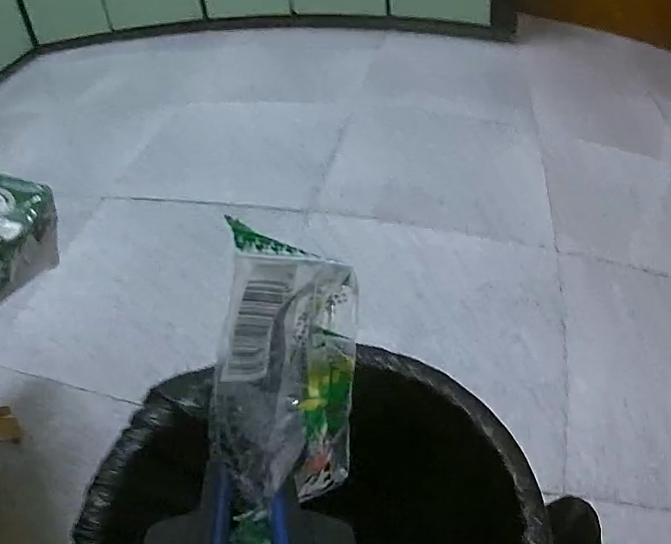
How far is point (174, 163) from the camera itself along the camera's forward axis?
1.20m

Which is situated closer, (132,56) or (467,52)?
(467,52)

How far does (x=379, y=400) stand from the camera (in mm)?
414

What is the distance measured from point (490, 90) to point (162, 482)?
4.584ft

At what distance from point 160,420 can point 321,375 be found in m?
0.30

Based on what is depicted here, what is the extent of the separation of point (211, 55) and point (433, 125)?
0.90 m

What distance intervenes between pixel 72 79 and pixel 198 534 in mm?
2082

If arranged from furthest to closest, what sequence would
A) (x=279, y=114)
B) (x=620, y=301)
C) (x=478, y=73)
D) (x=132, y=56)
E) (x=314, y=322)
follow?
(x=132, y=56)
(x=478, y=73)
(x=279, y=114)
(x=620, y=301)
(x=314, y=322)

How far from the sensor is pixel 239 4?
184.5 cm

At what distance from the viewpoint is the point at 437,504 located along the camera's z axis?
0.41 m

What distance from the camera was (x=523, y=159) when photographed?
1163 millimetres

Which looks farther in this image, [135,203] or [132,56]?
[132,56]

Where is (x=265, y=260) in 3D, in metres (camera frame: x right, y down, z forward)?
(-0.014, -0.003, 0.108)

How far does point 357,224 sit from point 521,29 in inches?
57.28

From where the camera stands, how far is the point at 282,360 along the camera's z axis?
110 mm

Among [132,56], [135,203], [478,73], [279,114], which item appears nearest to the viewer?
[135,203]

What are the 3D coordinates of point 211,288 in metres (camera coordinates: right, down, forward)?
(-0.214, 0.027, 0.894)

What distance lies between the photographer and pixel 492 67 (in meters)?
1.56

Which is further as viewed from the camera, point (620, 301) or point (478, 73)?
point (478, 73)

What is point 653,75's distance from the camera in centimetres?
165.2

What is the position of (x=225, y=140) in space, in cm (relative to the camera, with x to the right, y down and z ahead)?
(-26.3, -33.1, 125.6)

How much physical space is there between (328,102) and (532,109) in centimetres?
56.4

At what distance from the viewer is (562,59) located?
1657mm
